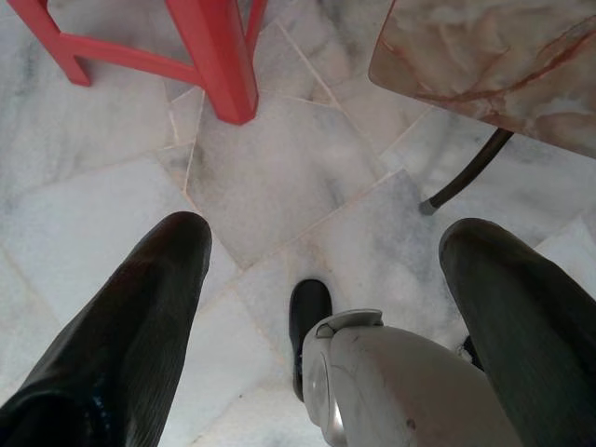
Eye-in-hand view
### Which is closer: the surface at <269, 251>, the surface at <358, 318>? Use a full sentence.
Depth-wise, of the surface at <269, 251> and the surface at <358, 318>, the nearer is the surface at <358, 318>.

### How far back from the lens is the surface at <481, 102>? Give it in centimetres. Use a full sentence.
The depth of the surface at <481, 102> is 39.2 centimeters.

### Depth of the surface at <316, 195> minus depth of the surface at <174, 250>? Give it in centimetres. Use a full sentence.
Compared with the surface at <174, 250>, the surface at <316, 195> is farther from the lens by 57.5 centimeters.

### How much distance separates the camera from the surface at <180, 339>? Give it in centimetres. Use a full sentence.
The distance from the camera to the surface at <180, 339> is 7.9 centimeters.

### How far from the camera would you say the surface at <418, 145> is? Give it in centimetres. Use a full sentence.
The distance between the lens and the surface at <418, 145> is 67.6 centimeters.

